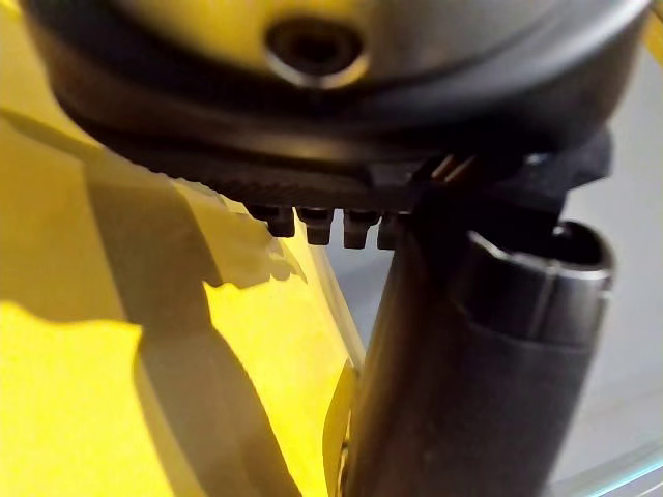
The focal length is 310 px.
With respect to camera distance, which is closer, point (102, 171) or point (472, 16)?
point (472, 16)

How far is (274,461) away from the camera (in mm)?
99

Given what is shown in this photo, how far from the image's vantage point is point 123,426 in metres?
0.077

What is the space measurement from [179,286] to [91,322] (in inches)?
1.00

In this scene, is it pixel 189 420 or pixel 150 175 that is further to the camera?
pixel 150 175

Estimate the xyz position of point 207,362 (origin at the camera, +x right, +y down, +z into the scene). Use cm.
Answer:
(-4.3, 3.1, 9.8)

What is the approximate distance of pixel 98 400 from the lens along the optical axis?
0.249ft

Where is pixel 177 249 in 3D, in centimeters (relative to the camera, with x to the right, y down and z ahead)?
(-5.8, -0.6, 10.8)

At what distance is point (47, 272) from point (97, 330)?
0.020 metres

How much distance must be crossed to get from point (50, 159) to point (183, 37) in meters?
0.089

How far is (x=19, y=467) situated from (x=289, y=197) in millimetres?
79

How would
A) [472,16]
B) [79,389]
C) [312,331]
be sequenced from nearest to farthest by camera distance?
[472,16] → [79,389] → [312,331]

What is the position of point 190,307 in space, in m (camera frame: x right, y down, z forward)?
(-0.051, 0.014, 0.102)

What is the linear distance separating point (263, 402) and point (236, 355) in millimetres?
19

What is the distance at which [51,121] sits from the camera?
10.1 centimetres

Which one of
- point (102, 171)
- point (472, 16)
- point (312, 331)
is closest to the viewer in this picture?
point (472, 16)

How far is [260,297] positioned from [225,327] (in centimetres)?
2.3

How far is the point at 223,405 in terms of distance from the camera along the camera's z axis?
0.096m

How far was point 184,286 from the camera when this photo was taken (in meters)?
0.104

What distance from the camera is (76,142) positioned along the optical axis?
10.4cm

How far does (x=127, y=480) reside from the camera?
7.2 centimetres

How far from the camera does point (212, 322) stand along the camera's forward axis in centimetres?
10.5
